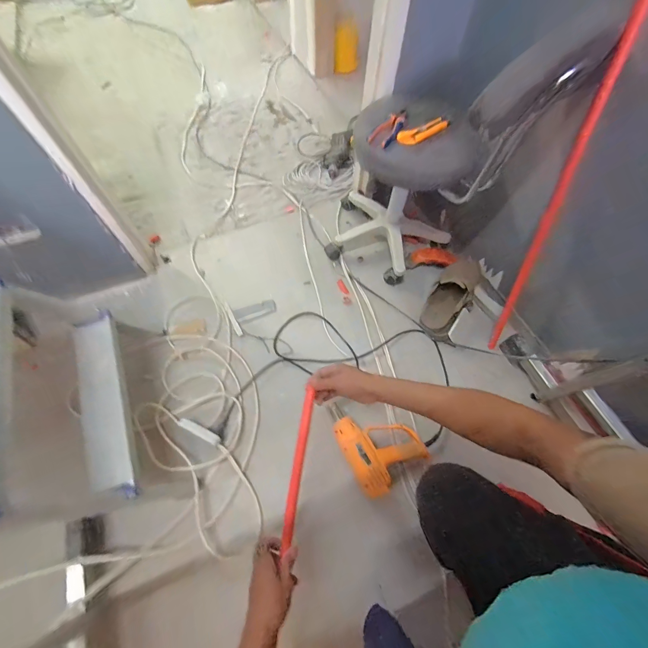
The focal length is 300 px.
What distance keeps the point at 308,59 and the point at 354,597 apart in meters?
2.601

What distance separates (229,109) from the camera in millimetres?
1720

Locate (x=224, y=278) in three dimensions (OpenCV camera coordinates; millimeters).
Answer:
(-354, -162, 1074)

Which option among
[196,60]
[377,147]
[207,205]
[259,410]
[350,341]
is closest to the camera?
[377,147]

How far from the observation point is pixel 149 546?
2.296ft

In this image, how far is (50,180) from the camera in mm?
832

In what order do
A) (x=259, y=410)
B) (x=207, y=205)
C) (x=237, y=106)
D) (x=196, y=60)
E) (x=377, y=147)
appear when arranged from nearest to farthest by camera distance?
1. (x=377, y=147)
2. (x=259, y=410)
3. (x=207, y=205)
4. (x=237, y=106)
5. (x=196, y=60)

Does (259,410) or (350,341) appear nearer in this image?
(259,410)

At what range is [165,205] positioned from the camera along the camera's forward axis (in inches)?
52.02

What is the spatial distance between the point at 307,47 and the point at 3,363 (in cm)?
231.7

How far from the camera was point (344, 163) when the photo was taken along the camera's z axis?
1418 mm

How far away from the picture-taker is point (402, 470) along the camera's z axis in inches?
31.16

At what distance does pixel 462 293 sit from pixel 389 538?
2.327ft

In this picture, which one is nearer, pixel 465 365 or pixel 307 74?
pixel 465 365

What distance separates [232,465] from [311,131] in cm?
156.7

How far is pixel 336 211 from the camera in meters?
1.255

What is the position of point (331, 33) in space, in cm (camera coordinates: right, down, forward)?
(4.3, -157.8, 164.5)

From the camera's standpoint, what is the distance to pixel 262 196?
134.3cm

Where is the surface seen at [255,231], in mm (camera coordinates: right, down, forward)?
(-277, -373, 1223)

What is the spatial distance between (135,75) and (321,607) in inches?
111.94

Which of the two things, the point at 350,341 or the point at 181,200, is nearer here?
the point at 350,341

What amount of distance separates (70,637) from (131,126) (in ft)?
6.688

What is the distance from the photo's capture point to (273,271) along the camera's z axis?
3.570 ft
